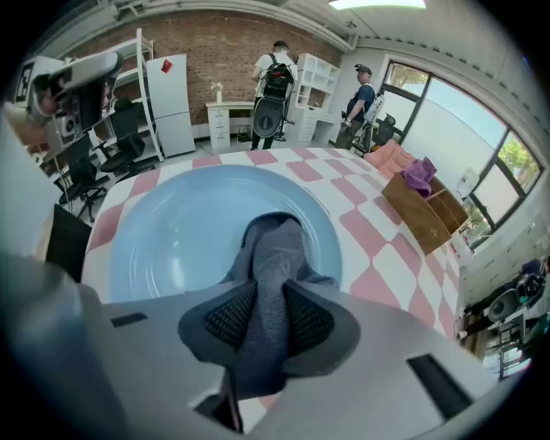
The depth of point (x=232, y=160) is 0.27 metres.
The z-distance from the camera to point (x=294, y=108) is 2.25 metres.
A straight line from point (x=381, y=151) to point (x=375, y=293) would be 1.97 metres long.
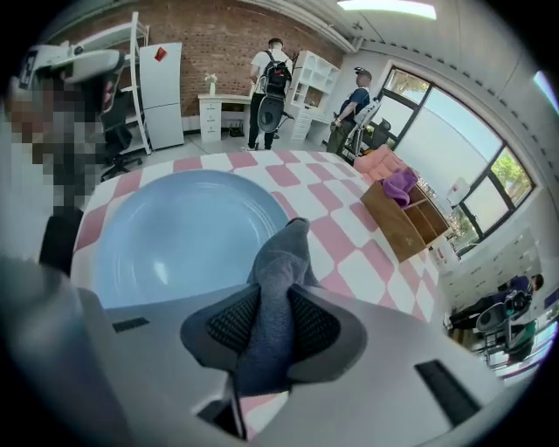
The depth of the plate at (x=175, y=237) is 0.14 metres.
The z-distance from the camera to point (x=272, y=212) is 0.18 metres.
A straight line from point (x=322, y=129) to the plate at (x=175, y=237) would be 3.73 metres long.
